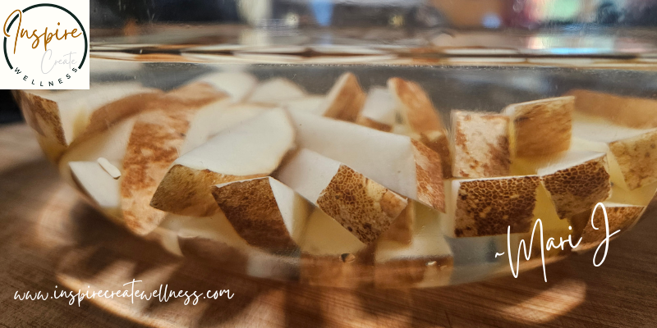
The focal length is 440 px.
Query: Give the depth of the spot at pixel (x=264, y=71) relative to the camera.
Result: 11.5 cm
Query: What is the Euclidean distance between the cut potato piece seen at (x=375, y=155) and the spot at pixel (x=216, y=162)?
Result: 4.1 cm
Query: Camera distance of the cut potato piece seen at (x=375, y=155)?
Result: 10.9 cm
